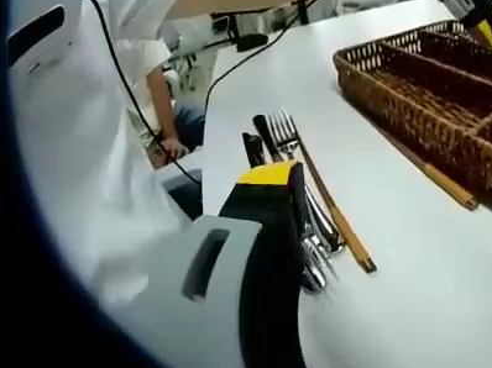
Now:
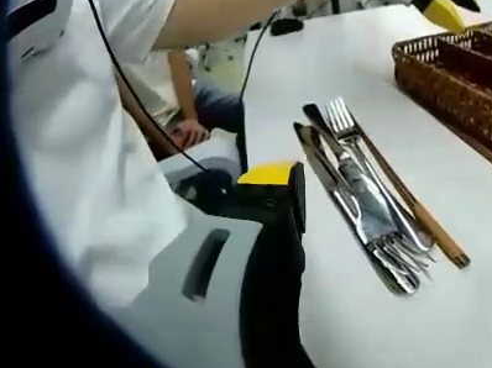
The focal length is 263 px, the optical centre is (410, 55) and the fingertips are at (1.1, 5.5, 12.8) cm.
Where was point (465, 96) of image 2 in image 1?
[390, 101]
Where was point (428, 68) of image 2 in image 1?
[359, 74]
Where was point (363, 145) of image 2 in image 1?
[298, 152]
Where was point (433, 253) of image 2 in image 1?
[343, 256]
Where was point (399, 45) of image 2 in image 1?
[341, 52]
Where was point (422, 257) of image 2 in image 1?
[331, 258]
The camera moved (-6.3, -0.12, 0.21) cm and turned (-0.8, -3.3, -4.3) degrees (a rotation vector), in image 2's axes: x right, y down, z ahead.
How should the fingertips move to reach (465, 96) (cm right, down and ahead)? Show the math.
In image 1: (390, 101)
Lens distortion: small
With the camera's turn undone = (390, 101) rotated by (0.8, 3.3, 4.3) degrees = (402, 96)
Disparity in x = 402 − 465 = -63 px
Pixels from centre = 402 − 410 = -8 px
Depth = (focal length × move right − pixels from centre × move ahead) / disparity = (263 × (-6.3) − (-8) × 0.21) / (-63) = (-1656.9 − (-1.68)) / (-63) = -1655.22 / (-63) = 26.3 cm
Right of the camera = (x − centre x) × depth / focal length = (465 − 410) × 26.3 / 263 = 5.5 cm
Down from the camera = (y − centre y) × depth / focal length = (96 − 55) × 26.3 / 263 = 4.1 cm
Offset = (right, down, depth) − fingertips = (5.5, 4.1, 26.3) − (1.1, 5.5, 12.8) = (4.4, -1.4, 13.5) cm
Between the fingers? no
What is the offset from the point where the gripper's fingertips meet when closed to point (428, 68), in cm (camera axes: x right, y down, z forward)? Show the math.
In image 1: (359, 74)
Lens distortion: small
With the camera's turn undone = (359, 74) rotated by (0.8, 3.3, 4.3) degrees = (373, 67)
Disparity in x = 373 − 428 = -55 px
Pixels from centre = 373 − 410 = -37 px
Depth = (focal length × move right − pixels from centre × move ahead) / disparity = (263 × (-6.3) − (-37) × 0.21) / (-55) = (-1656.9 − (-7.77)) / (-55) = -1649.13 / (-55) = 30.0 cm
Right of the camera = (x − centre x) × depth / focal length = (428 − 410) × 30.0 / 263 = 2.1 cm
Down from the camera = (y − centre y) × depth / focal length = (68 − 55) × 30.0 / 263 = 1.5 cm
Offset = (right, down, depth) − fingertips = (2.1, 1.5, 30.0) − (1.1, 5.5, 12.8) = (1.0, -4.0, 17.2) cm
Between the fingers? no
